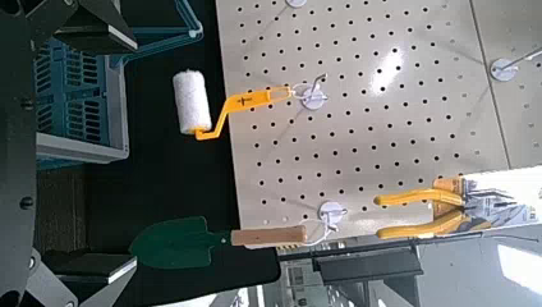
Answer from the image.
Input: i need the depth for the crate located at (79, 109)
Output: 13.8 in
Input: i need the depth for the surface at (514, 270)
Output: 74.7 in
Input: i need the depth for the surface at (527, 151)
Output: 15.4 in
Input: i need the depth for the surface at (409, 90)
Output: 16.4 in
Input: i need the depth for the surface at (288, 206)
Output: 16.2 in
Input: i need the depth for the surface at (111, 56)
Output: 13.6 in
